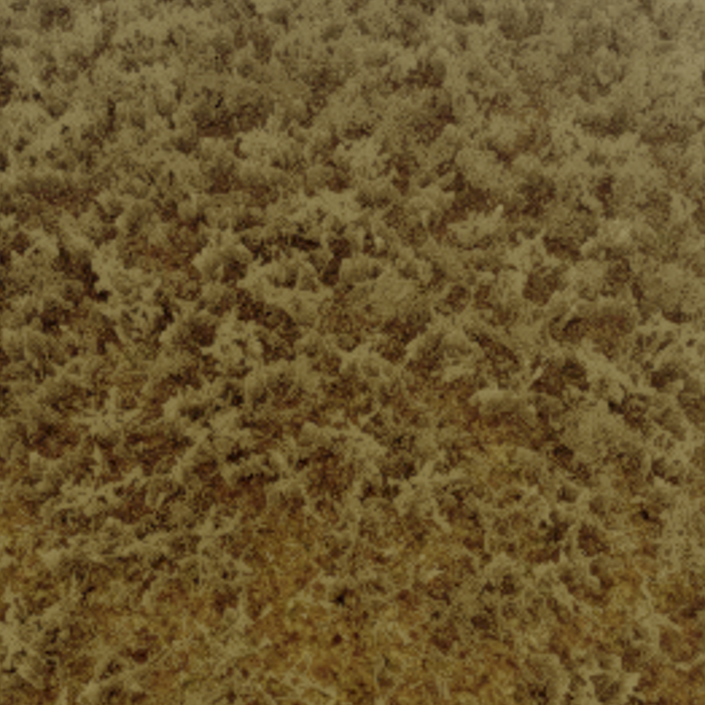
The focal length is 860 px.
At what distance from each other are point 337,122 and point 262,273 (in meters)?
1.94

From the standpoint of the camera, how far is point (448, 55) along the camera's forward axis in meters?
8.73

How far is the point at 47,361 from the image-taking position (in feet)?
24.4

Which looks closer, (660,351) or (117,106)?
(660,351)

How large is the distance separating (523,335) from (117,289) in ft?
11.6

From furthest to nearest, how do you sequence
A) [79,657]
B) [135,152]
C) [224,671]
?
1. [135,152]
2. [79,657]
3. [224,671]

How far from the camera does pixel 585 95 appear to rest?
8993 mm

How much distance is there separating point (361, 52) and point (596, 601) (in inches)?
220

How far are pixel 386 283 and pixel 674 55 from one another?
424 cm

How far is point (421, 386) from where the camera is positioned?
7.52m

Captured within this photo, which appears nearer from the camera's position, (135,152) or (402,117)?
(135,152)

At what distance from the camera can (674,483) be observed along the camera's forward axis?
727 cm

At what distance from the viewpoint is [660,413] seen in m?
7.27

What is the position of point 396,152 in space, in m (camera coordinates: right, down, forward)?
(0.43, -2.00, 8.21)

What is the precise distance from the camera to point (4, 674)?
6.35 meters

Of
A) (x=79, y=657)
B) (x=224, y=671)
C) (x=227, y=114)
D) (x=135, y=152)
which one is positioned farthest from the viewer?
(x=227, y=114)

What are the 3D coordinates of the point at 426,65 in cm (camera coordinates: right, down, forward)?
(81, -318, 908)

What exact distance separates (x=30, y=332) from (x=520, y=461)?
164 inches

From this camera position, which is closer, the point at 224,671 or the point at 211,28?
the point at 224,671

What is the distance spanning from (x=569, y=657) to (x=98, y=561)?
11.4ft

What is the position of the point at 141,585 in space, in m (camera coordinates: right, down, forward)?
(-1.58, 1.67, 6.74)

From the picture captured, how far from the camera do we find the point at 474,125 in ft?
27.5

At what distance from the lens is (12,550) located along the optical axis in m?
6.81
